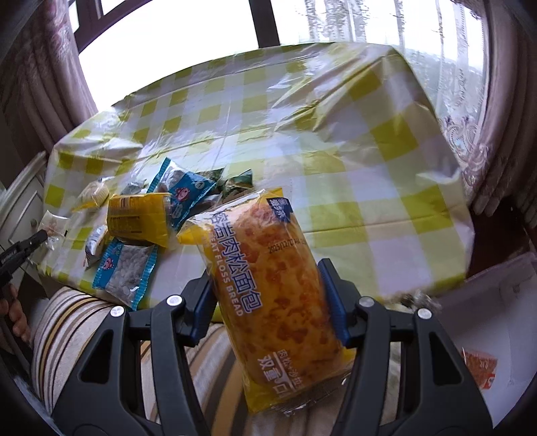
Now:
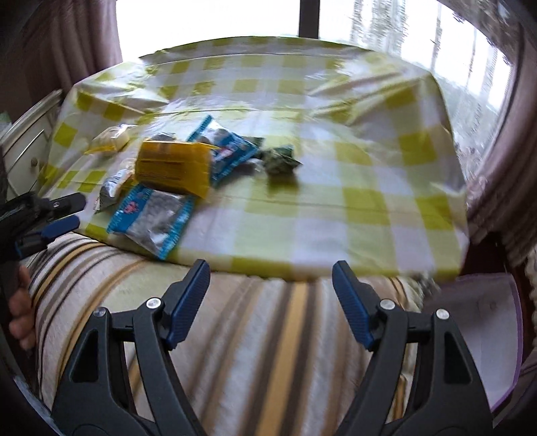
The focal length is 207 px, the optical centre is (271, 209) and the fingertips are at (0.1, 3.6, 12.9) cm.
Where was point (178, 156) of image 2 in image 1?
[136, 210]
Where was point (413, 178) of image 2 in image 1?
[396, 173]
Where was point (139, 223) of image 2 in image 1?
[114, 278]
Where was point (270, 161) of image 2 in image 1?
[224, 195]
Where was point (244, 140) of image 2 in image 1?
[201, 177]
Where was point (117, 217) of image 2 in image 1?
[98, 273]
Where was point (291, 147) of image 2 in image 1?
[250, 173]
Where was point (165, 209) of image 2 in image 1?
[133, 263]
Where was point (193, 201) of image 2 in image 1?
[156, 251]
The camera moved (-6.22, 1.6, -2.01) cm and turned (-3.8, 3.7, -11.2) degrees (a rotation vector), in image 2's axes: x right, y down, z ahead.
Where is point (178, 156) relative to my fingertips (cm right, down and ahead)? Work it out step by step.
Match in image 1: (136, 210)
Lens distortion: too large to triangulate
Depth ≈ 21.2 cm
Right of the camera ≈ -10.5 cm
Down from the camera ≈ -5.9 cm
From the fingertips = (right, down, depth) − fingertips = (-10.5, -5.9, 21.2) − (0.1, 3.6, 12.9) = (-10.6, -9.5, 8.3) cm
Between the fingers? no
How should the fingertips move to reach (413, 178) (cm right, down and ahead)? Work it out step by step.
Match in image 1: (396, 173)
Lens distortion: too large to triangulate
Depth ≈ 25.5 cm
Right of the camera ≈ 21.4 cm
Down from the camera ≈ -4.7 cm
From the fingertips = (right, down, depth) − fingertips = (21.4, -4.7, 25.5) − (0.1, 3.6, 12.9) = (21.3, -8.3, 12.6) cm
Between the fingers? no
